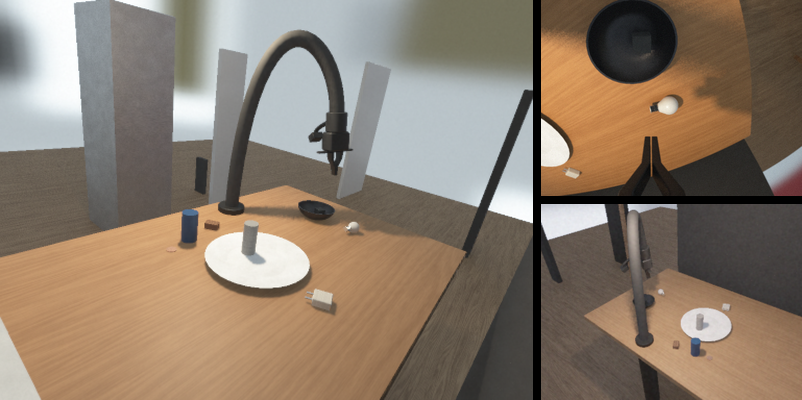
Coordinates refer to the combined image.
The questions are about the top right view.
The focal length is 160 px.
Q: lateral offset of the bulb at column 666, row 105 from the end effector's fingertips.

29 mm to the right

How far is the bulb at column 666, row 105 beyond where the jaws currently end, along the gripper axis?

152 mm

